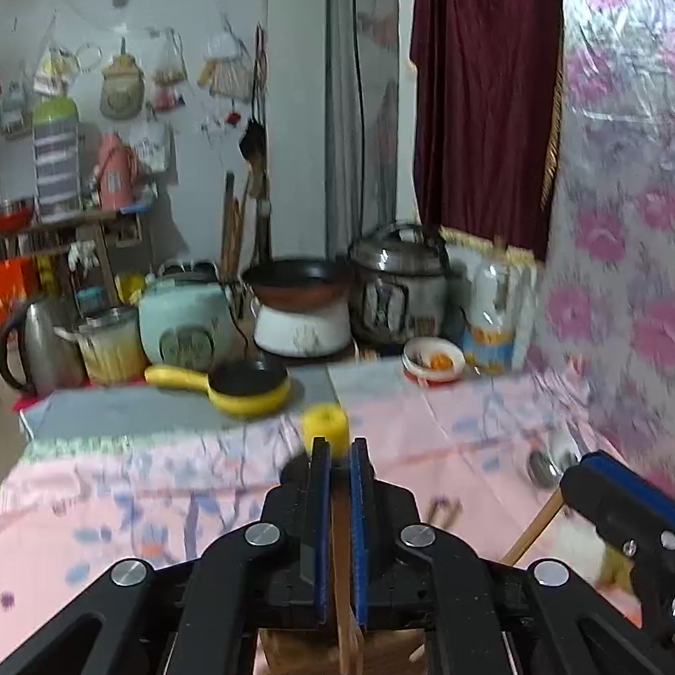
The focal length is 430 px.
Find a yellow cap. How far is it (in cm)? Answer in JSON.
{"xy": [324, 421], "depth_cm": 30.0}
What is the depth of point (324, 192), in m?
2.227
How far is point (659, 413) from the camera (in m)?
0.534
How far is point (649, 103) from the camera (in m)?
0.423
